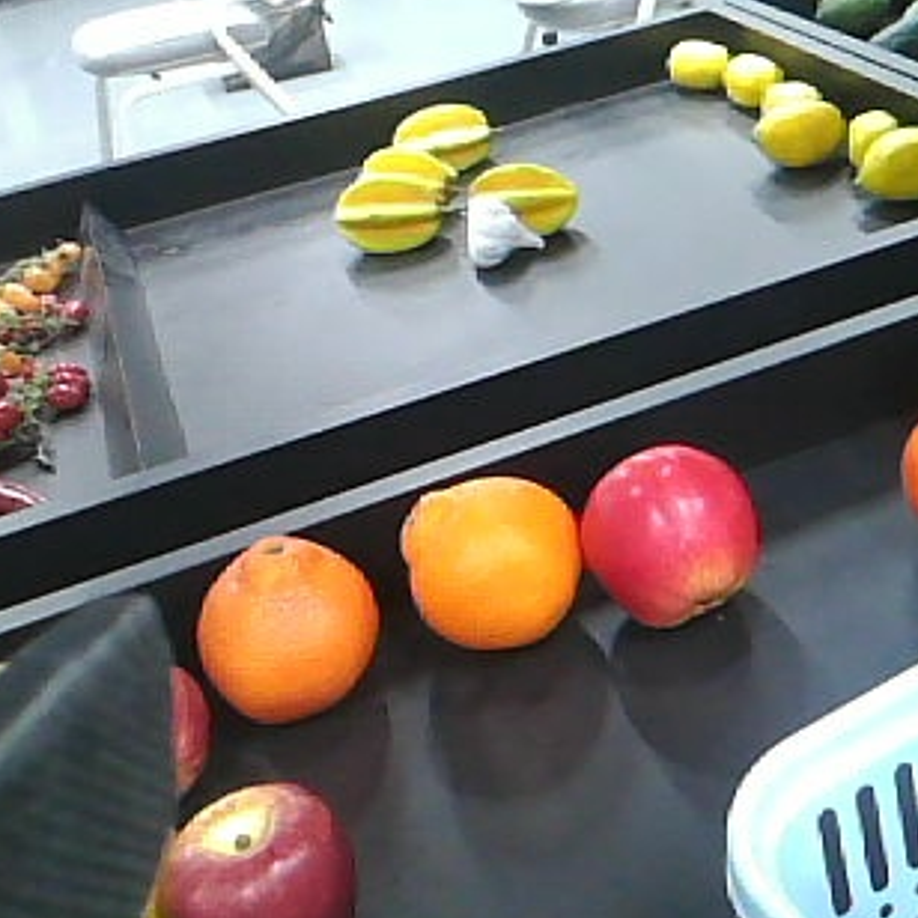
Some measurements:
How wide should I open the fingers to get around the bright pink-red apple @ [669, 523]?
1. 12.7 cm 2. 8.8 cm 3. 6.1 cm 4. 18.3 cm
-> 2
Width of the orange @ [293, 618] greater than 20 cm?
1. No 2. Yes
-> 1
